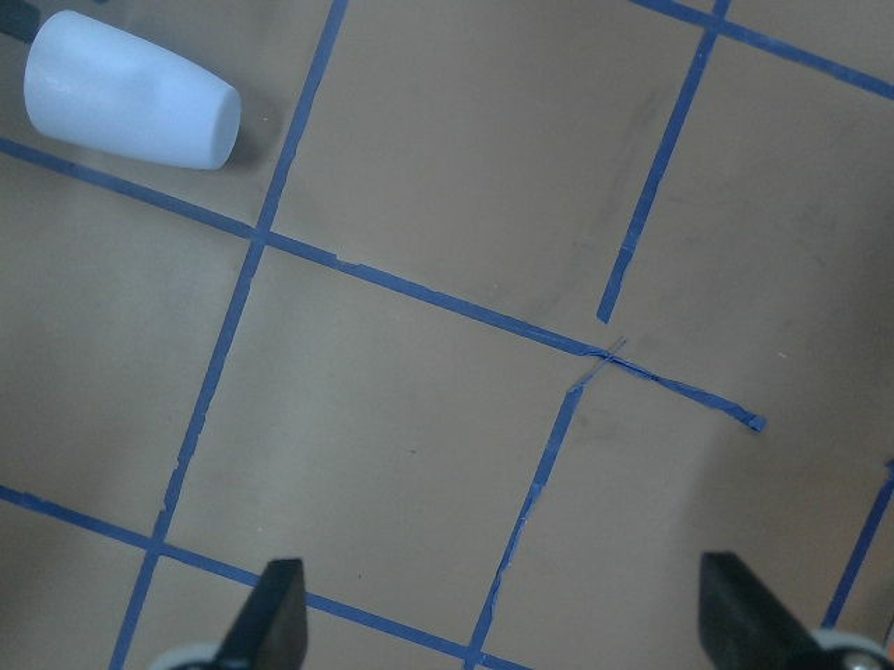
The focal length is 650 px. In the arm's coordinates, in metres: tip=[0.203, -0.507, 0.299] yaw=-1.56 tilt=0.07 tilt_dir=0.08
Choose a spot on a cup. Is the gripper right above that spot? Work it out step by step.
Cup: pixel (109, 91)
Spot straight below the gripper: (470, 406)
Gap right in the image ≈ -0.213 m
Gap up in the image ≈ 0.200 m
Image right, in the arm's axes = (cos(yaw), sin(yaw)) = (cos(-1.56), sin(-1.56)) = (0.011, -1.000)
Image up, in the arm's axes = (-sin(yaw), cos(yaw)) = (1.000, 0.011)
Move = gap right × image right + gap up × image up = -0.213 × (0.011, -1.000) + 0.200 × (1.000, 0.011) = (0.198, 0.215) m
Target = tip + move = (0.203, -0.507) + (0.198, 0.215) = (0.401, -0.292) m
Distance to move = √(0.198² + 0.215²) = 0.292 m
Lined up (within 0.02 m)? 0.292 ≥ 0.02, so no
